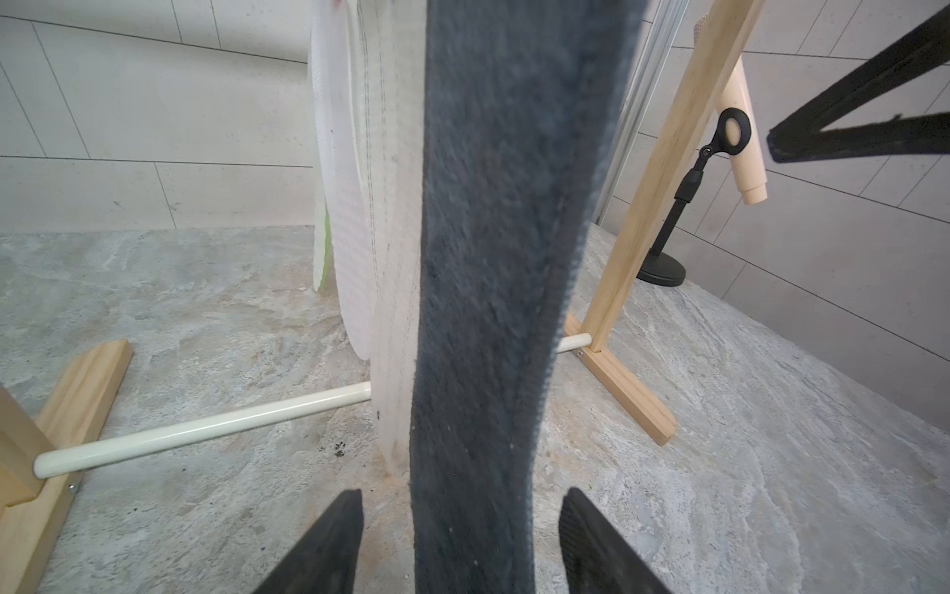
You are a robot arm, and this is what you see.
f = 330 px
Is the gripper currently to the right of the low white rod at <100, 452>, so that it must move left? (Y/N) Y
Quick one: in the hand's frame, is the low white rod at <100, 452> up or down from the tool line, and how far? Move 66 millimetres down.
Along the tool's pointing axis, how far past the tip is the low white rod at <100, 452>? Estimated 73 millimetres.
